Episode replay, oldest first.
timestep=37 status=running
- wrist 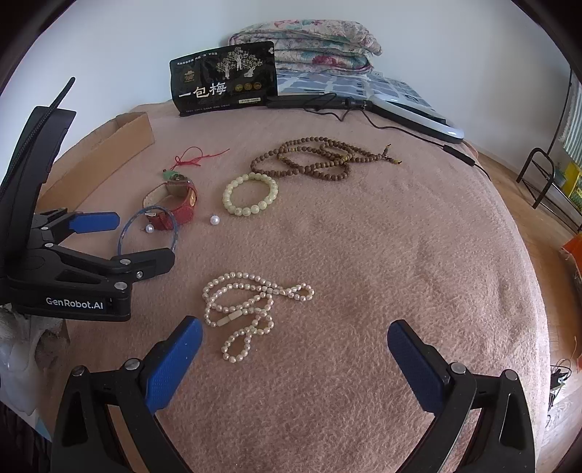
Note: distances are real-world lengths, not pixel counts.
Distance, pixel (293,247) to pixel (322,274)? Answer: 3.2 centimeters
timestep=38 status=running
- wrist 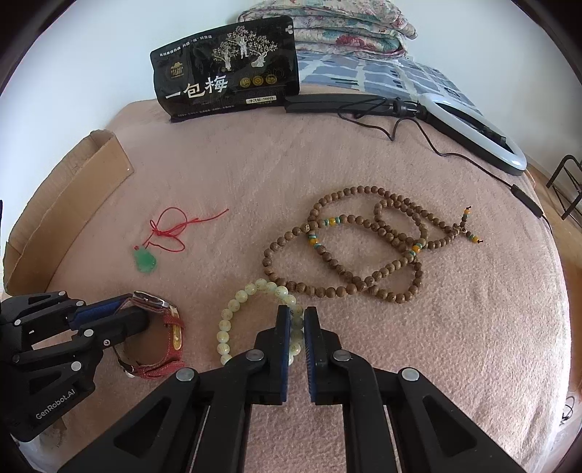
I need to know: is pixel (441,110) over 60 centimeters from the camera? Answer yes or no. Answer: No
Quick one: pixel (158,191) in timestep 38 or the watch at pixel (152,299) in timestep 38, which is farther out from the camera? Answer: Pixel (158,191) in timestep 38
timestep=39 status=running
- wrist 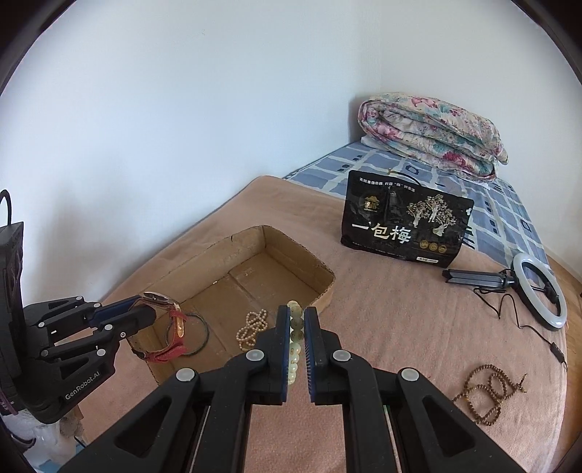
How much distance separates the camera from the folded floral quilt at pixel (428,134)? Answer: 76.3 centimeters
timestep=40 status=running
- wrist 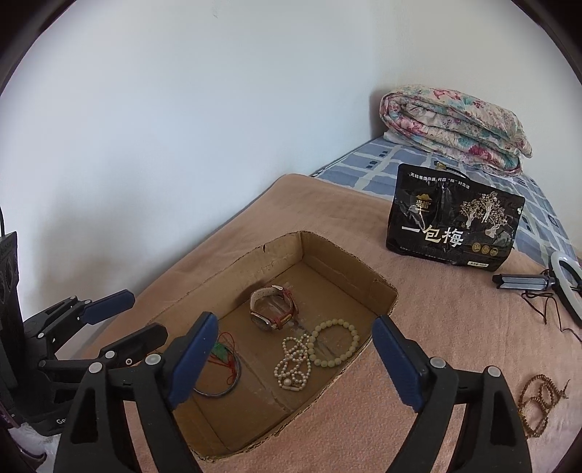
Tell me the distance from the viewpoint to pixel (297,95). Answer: 46.6 centimeters
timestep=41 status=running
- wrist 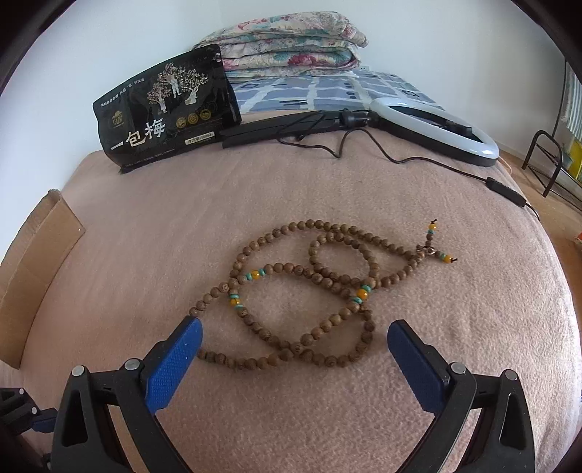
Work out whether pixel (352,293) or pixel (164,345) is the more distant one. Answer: Pixel (352,293)
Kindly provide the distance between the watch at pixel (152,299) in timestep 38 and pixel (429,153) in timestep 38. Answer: 32.4 centimeters
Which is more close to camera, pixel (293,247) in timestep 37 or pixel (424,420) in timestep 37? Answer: Pixel (424,420) in timestep 37
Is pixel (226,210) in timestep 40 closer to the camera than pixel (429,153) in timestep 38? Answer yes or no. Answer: No
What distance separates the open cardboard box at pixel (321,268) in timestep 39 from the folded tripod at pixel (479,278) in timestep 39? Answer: 32.6 centimeters
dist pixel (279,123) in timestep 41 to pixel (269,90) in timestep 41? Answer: 45.0 centimeters
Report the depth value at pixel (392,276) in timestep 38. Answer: 14.4 centimeters
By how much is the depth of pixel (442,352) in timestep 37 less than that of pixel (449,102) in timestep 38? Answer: 19.9 centimeters
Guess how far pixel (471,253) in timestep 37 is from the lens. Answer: 17.3 centimeters
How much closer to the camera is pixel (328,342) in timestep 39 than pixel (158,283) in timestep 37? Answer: 6.4 centimeters
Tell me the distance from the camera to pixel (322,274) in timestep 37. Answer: 16.2 centimeters
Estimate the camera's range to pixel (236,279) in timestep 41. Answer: 13.7 centimeters
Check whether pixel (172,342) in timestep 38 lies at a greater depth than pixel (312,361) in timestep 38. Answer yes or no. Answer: Yes
